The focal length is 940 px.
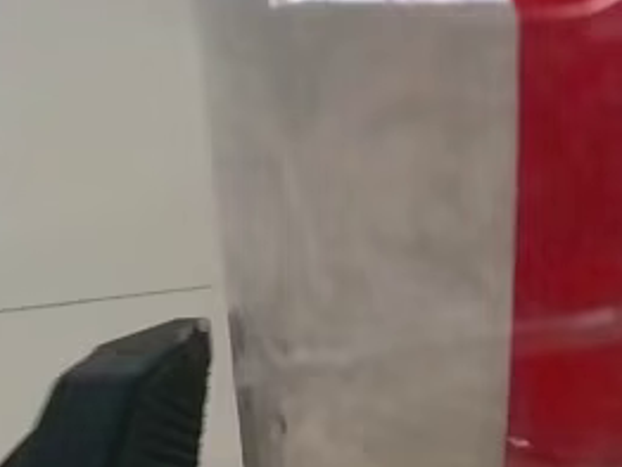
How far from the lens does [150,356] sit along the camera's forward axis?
0.083 metres

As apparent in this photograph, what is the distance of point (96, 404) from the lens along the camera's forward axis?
0.076m

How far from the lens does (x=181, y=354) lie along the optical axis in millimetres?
87

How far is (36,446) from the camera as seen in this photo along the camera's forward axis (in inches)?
2.81
